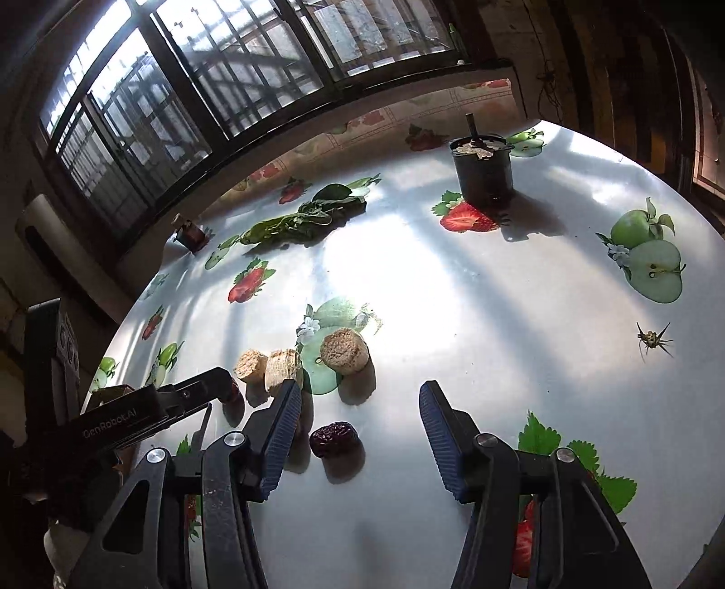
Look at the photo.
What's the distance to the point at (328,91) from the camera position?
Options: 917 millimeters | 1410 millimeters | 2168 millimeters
917 millimeters

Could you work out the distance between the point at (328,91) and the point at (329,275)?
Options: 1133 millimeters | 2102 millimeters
1133 millimeters

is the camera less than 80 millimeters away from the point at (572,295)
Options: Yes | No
No

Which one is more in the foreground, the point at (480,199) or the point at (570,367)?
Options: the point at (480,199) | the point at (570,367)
the point at (570,367)

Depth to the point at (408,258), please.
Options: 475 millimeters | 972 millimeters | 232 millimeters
232 millimeters

